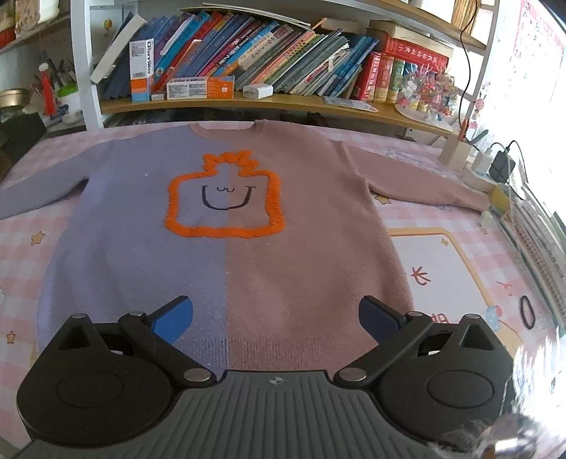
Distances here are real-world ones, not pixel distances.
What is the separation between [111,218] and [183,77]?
407 mm

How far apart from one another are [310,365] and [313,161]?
0.302 meters

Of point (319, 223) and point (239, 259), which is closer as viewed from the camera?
point (239, 259)

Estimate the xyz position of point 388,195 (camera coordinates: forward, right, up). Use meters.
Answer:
(0.364, 0.171, 0.060)

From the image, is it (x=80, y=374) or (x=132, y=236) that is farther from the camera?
(x=132, y=236)

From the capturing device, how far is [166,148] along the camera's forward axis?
1.261ft

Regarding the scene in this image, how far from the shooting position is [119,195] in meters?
0.301

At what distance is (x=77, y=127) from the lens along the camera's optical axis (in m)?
0.502

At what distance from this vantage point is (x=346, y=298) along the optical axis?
230 mm

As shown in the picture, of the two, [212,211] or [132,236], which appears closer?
[132,236]

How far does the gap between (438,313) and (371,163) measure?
0.931 ft

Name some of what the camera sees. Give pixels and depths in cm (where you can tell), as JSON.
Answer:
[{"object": "sweater", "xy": [226, 254], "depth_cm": 25.5}, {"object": "pink checked cloth", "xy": [21, 254]}, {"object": "black hair tie", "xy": [526, 313]}]

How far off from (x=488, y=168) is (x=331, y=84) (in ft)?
1.372

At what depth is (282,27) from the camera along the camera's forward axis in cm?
45.3

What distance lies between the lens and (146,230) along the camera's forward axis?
0.266m

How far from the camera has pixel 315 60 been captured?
50.0cm

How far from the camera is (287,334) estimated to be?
20.3 cm

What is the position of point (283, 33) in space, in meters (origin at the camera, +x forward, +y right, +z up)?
(0.463, 0.021, 0.451)
